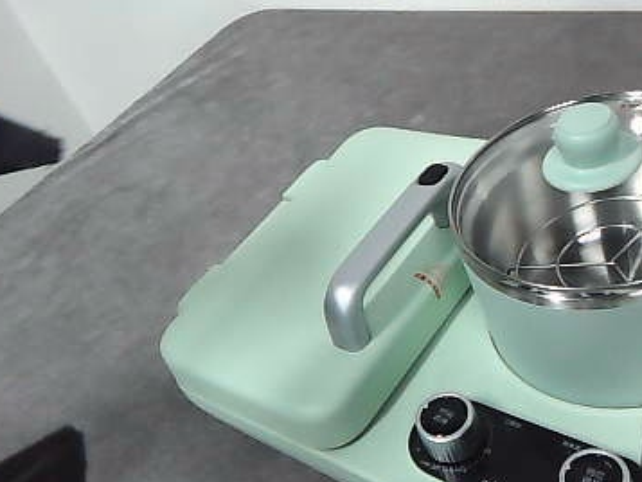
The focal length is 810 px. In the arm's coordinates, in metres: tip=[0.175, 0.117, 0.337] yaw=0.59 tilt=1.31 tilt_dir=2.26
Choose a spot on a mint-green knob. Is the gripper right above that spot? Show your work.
Mint-green knob: at (594, 151)
Spot straight below the gripper: below the image
Offset right in the image ≈ 0.070 m
Offset up in the image ≈ 0.266 m
Image right, in the arm's axes = (cos(yaw), sin(yaw)) = (cos(0.59), sin(0.59)) = (0.831, 0.556)
Image up, in the arm's axes = (-sin(yaw), cos(yaw)) = (-0.556, 0.831)
Move = offset right * image right + offset up * image up = 0.070 * (0.831, 0.556) + 0.266 * (-0.556, 0.831) = (-0.090, 0.260) m
Target = tip + move = (0.175, 0.117) + (-0.090, 0.260) = (0.085, 0.377) m
Distance to move = sqrt((-0.090)^2 + 0.260^2) = 0.275 m
Lined up (within 0.02 m)? 0.275 >= 0.02, so no
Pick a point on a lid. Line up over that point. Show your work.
Lid: at (614, 196)
Spot straight below the gripper: below the image
Offset right in the image ≈ 0.075 m
Offset up in the image ≈ 0.272 m
Image right, in the arm's axes = (cos(yaw), sin(yaw)) = (cos(0.59), sin(0.59)) = (0.831, 0.556)
Image up, in the arm's axes = (-sin(yaw), cos(yaw)) = (-0.556, 0.831)
Move = offset right * image right + offset up * image up = 0.075 * (0.831, 0.556) + 0.272 * (-0.556, 0.831) = (-0.089, 0.268) m
Target = tip + move = (0.175, 0.117) + (-0.089, 0.268) = (0.086, 0.385) m
Distance to move = sqrt((-0.089)^2 + 0.268^2) = 0.282 m
Lined up before moving (within 0.02 m)? 0.282 >= 0.02, so no
